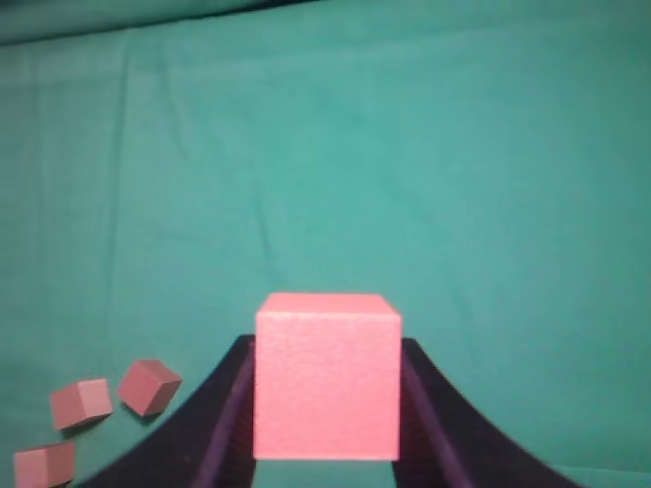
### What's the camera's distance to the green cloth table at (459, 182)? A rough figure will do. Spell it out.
thirty-eight centimetres

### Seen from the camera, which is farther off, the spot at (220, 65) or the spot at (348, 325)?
the spot at (220, 65)

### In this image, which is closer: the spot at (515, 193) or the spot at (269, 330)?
the spot at (269, 330)

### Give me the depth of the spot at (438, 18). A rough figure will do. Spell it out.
forty-one centimetres

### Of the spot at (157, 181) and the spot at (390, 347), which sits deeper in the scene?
the spot at (157, 181)

